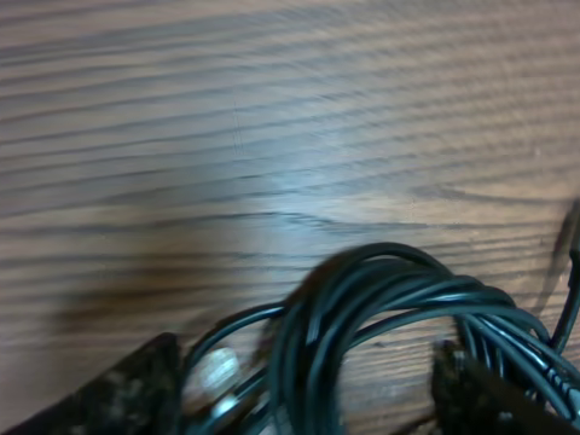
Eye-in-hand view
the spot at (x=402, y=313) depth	141 millimeters.
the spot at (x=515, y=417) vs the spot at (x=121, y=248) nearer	The spot at (x=515, y=417).
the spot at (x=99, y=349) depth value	133 millimeters.
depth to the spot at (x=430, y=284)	139 millimeters.
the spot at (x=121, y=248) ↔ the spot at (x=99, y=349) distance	34 millimeters.
